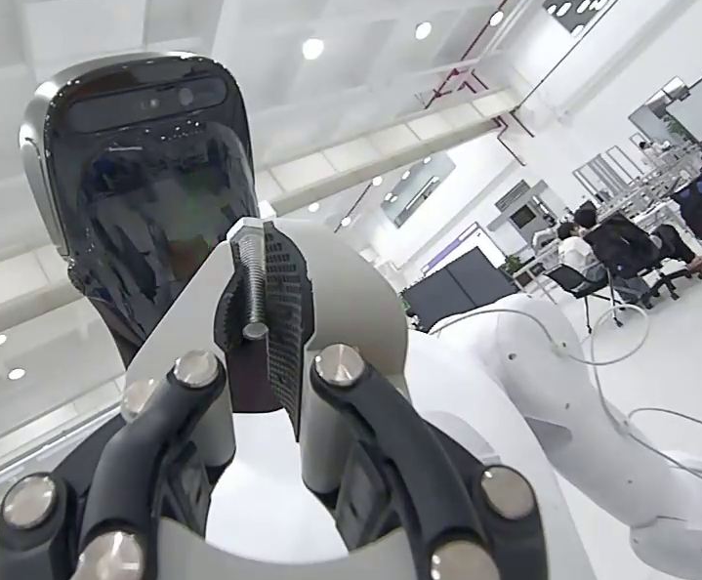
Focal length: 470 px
farther from lens, the spot at <303, 199> or the spot at <633, 436> - the spot at <303, 199>
the spot at <6, 170> depth from viewpoint - 11 feet
the spot at <119, 27> range from camera - 10 feet
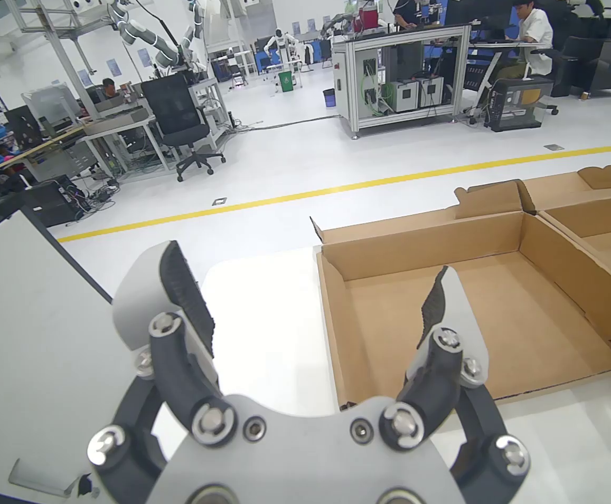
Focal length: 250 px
farther from lens, the spot at <370, 165> or the spot at <492, 284> - the spot at <370, 165>
the spot at <206, 71> depth from viewpoint - 13 feet
the spot at <320, 118> range from camera - 12 feet
